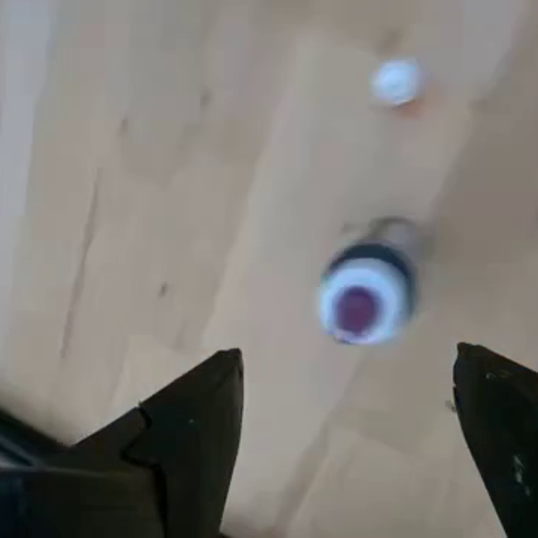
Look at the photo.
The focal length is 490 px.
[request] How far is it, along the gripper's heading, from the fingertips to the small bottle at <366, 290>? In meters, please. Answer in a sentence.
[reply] The along-axis distance from the fingertips to the small bottle at <366, 290> works out to 0.060 meters.
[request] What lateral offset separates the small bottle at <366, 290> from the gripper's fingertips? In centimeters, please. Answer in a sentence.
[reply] The off-center distance of the small bottle at <366, 290> from the gripper centerline is 1.3 centimeters right.
